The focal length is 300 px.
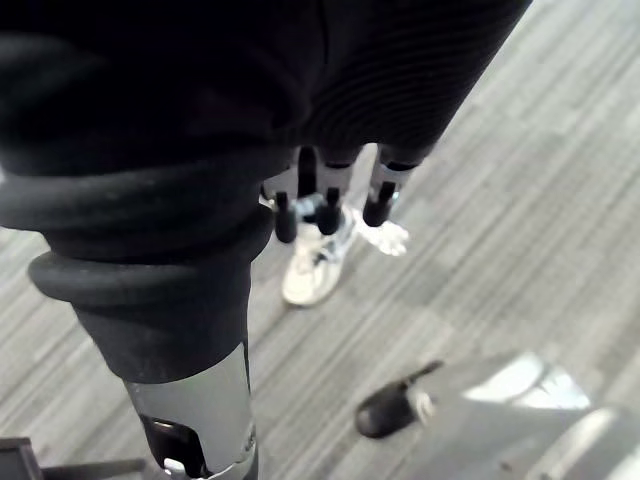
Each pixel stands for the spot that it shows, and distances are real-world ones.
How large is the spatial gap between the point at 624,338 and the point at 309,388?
50.2 centimetres

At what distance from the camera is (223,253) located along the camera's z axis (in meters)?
0.062

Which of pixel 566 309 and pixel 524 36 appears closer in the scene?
pixel 566 309

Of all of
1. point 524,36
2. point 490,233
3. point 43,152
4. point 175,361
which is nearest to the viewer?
point 43,152

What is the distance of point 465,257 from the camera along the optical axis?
21.78 inches

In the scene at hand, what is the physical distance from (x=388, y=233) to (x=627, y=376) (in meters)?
0.416

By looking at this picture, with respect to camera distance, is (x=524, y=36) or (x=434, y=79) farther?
(x=524, y=36)

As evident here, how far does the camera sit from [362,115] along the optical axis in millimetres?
69

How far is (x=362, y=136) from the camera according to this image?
76 millimetres

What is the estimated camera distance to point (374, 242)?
0.612 meters

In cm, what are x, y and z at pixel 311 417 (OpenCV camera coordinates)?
(-0.2, 29.5, 53.6)

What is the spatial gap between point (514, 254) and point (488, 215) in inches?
3.36

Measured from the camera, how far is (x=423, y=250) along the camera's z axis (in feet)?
1.900

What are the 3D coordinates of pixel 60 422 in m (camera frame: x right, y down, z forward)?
(-0.574, 0.389, 0.677)

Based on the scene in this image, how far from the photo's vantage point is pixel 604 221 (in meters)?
0.513

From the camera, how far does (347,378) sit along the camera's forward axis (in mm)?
542

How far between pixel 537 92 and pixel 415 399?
0.675 meters

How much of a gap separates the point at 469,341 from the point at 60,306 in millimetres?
992

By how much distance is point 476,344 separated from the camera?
0.506 meters

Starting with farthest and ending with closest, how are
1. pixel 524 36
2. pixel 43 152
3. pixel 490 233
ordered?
1. pixel 524 36
2. pixel 490 233
3. pixel 43 152

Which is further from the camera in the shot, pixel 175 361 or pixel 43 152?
pixel 175 361

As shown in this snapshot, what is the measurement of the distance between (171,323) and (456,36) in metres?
0.079

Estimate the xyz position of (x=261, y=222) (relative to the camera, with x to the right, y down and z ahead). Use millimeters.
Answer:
(-11, -6, 66)
